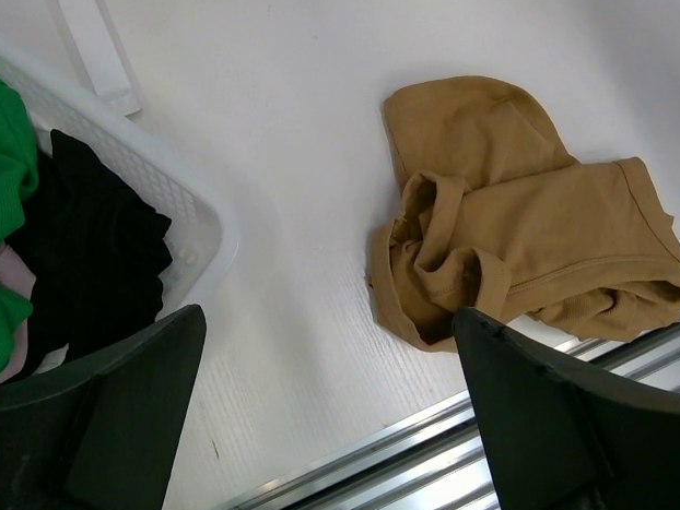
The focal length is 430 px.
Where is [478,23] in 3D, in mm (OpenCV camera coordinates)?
(136, -228, 418)

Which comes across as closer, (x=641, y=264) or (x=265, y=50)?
(x=641, y=264)

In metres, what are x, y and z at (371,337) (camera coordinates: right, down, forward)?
(0.027, 0.072, 0.368)

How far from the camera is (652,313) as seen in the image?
360 mm

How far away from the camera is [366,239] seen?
378 mm

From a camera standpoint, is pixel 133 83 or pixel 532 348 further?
pixel 133 83

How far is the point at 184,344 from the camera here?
0.127 m

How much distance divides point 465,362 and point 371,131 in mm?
294

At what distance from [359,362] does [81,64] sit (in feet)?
1.160

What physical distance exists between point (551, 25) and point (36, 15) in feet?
1.585

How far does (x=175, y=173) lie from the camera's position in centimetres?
26.8

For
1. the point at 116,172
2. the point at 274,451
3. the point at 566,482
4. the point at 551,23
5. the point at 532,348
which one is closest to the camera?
the point at 566,482

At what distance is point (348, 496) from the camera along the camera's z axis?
34.9cm

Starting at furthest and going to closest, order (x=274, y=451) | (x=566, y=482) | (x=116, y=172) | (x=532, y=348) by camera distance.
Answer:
(x=274, y=451) > (x=116, y=172) > (x=532, y=348) > (x=566, y=482)

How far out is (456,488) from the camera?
358 mm

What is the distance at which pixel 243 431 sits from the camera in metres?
0.347

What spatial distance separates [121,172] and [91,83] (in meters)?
0.109

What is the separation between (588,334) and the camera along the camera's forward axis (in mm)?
352

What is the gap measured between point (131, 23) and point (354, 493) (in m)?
0.457

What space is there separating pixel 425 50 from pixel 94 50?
0.295 m

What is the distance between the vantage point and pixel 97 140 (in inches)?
11.37

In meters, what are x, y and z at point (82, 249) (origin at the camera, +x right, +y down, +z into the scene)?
(-0.175, -0.004, 0.286)
